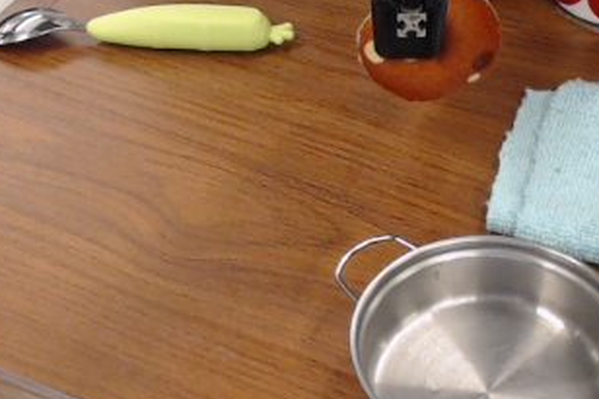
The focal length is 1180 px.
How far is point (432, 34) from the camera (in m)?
0.447
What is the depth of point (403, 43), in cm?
45.8
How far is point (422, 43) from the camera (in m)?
0.458
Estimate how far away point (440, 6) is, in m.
0.435
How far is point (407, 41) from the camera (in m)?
0.458
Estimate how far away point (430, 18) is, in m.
0.450
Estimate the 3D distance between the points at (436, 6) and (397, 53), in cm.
3.2
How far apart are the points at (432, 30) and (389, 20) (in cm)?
1.7
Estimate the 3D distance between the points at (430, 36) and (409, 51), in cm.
1.1
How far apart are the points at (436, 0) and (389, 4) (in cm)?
1.7
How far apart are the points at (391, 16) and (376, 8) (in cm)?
1.4
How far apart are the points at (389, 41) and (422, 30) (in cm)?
4.6
